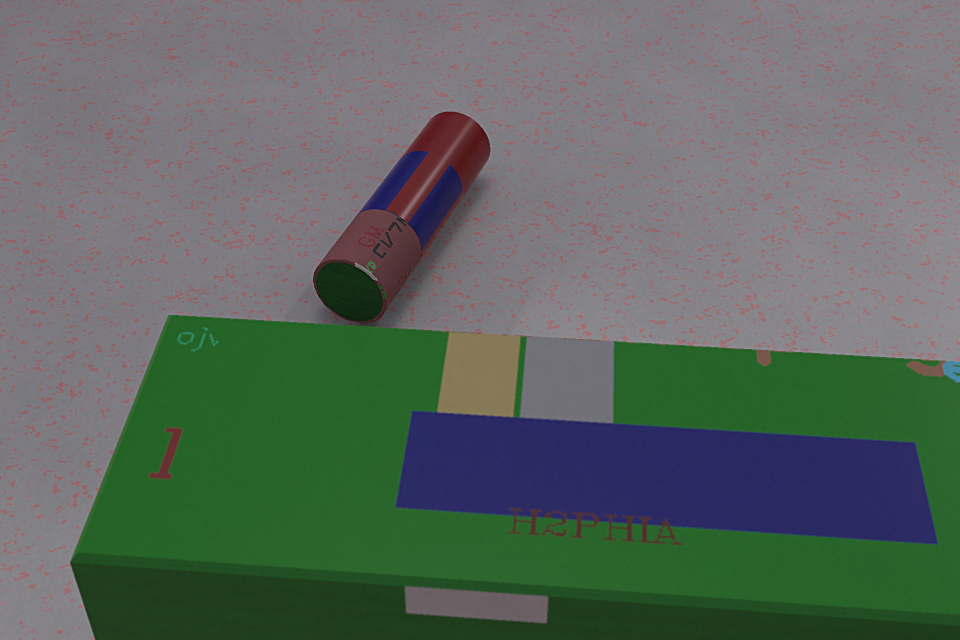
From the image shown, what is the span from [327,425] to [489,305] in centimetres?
15.0

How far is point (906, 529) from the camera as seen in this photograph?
0.476 feet

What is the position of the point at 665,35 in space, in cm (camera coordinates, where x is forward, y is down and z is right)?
(39.8, -8.7, 5.7)

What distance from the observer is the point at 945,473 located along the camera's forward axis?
5.96 inches

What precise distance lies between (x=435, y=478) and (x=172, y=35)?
28.2 centimetres

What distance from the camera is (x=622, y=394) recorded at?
16.1 centimetres

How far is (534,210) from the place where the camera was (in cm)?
33.2

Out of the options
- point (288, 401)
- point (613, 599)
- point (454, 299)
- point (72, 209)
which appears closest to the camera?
point (613, 599)

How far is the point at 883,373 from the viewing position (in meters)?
0.16

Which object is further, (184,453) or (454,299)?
(454,299)

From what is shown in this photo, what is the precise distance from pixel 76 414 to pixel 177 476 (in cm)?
13.6

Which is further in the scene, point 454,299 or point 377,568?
point 454,299

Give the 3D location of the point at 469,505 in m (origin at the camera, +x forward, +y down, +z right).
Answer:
(0.147, 0.021, -0.001)

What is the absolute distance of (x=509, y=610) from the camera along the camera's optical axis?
141 millimetres

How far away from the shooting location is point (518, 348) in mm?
167

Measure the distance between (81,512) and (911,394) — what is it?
0.17 metres

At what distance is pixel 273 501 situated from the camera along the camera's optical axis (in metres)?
0.15
